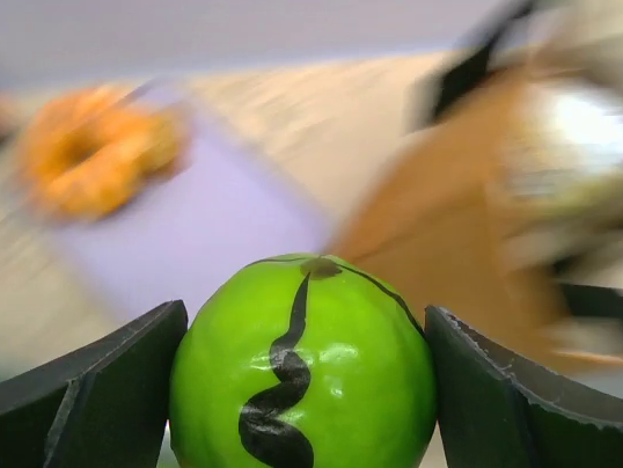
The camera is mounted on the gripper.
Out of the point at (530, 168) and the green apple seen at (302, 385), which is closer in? green apple seen at (302, 385)
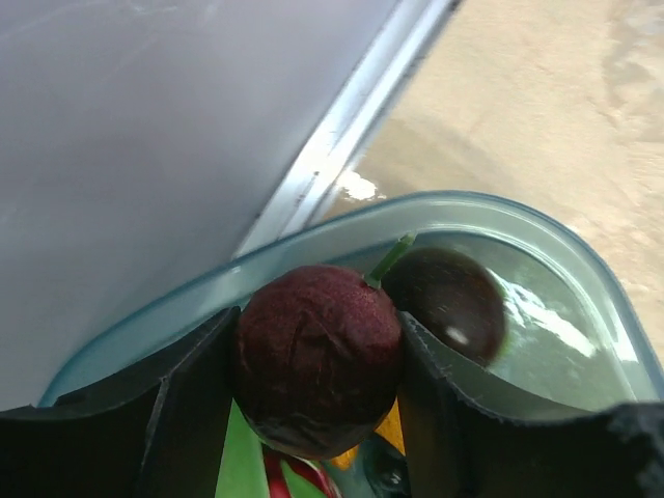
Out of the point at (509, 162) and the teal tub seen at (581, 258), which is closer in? teal tub seen at (581, 258)
